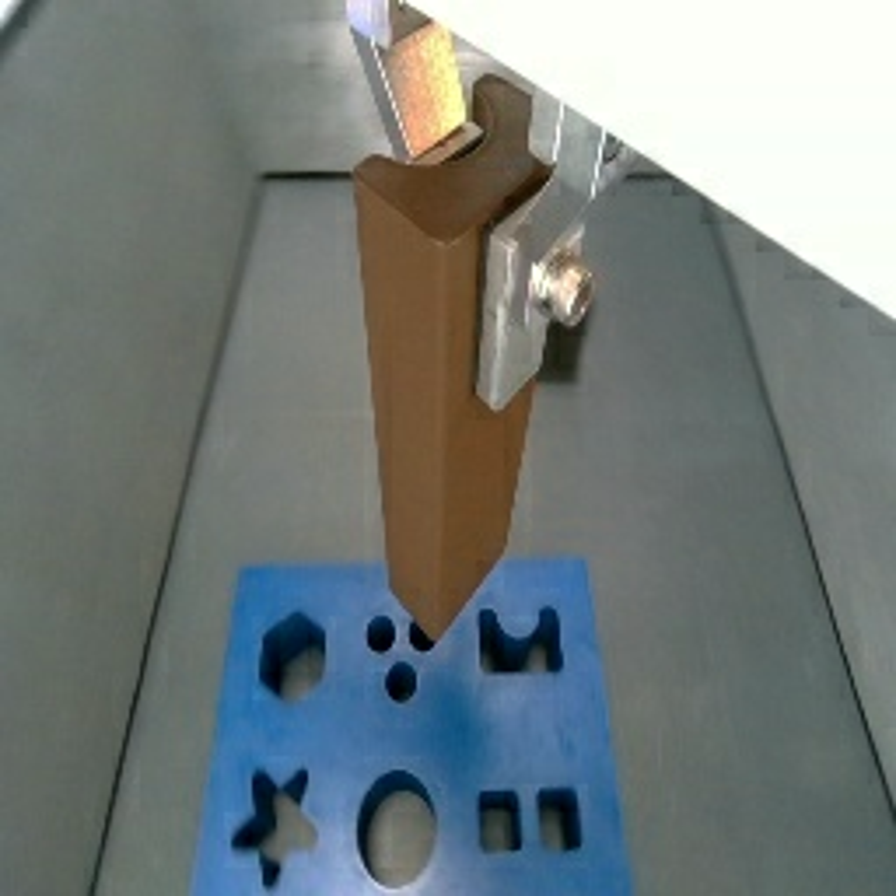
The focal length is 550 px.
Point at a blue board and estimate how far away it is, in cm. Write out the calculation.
Pixel: (505, 715)
Edges: (218, 727), (607, 727)
Apparent span = 607 - 218 = 389 px
Physical span ≈ 22.6 cm
Depth = focal length * physical span / apparent span = 550 * 22.6 / 389 = 32.0 cm
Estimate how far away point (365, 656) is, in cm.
33.6
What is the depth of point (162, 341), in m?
0.459
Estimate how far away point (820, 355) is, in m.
0.458
